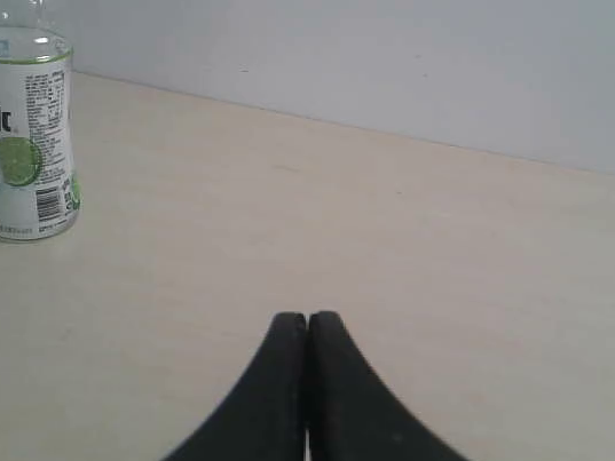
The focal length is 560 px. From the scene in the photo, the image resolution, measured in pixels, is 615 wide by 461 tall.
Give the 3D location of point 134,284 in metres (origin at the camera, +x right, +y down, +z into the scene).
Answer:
(-0.118, 0.037, 0.389)

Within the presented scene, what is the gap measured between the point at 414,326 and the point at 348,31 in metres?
0.35

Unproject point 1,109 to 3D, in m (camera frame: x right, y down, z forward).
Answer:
(-0.171, -0.068, 0.314)

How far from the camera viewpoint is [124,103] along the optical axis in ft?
1.98

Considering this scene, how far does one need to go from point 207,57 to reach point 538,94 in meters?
0.38

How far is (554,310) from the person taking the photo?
1.424 ft

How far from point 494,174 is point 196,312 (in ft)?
1.21

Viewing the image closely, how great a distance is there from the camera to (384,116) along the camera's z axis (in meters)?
0.66

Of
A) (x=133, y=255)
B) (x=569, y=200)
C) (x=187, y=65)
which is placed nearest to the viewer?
(x=133, y=255)

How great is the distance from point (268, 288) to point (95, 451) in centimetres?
15.4

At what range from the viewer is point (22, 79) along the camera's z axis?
12.06 inches

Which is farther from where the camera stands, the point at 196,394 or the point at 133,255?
the point at 133,255

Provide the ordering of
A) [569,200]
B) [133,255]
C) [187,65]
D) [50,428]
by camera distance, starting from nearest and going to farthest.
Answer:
1. [50,428]
2. [133,255]
3. [569,200]
4. [187,65]

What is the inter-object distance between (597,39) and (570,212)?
18.5 cm

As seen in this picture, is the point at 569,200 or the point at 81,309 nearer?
the point at 81,309

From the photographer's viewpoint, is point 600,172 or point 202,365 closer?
point 202,365

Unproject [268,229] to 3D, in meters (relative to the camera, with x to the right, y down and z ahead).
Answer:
(-0.032, -0.001, 0.461)

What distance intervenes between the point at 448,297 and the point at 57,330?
10.59 inches

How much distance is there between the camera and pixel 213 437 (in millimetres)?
74

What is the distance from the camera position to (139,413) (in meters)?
0.31

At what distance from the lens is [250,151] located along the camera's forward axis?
560 mm

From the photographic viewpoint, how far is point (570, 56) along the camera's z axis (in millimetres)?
593

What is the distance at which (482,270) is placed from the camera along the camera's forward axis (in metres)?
0.46
